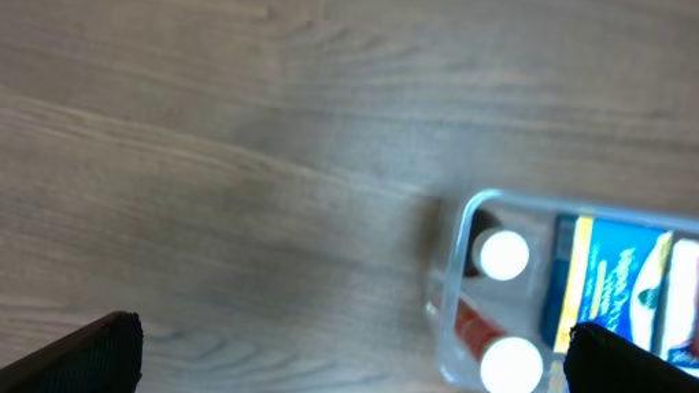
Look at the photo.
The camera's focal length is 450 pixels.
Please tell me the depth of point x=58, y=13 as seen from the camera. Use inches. 14.3 inches
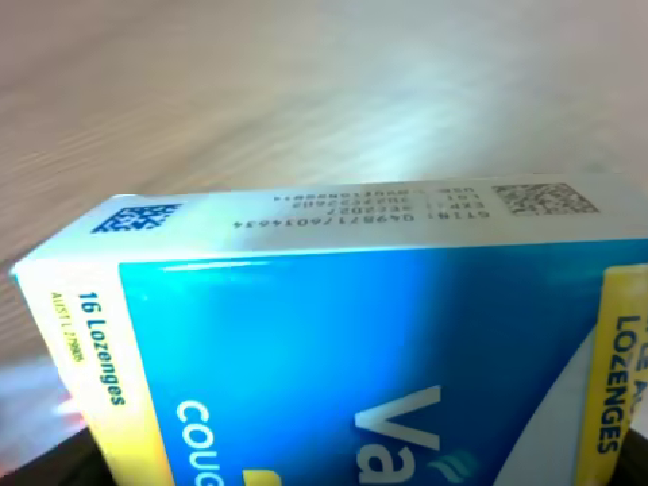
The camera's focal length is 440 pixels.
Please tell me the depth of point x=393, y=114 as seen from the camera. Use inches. 10.5 inches
